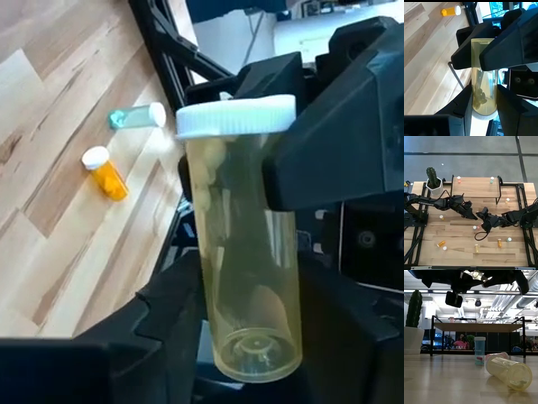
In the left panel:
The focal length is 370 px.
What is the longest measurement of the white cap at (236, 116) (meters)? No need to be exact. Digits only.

0.03

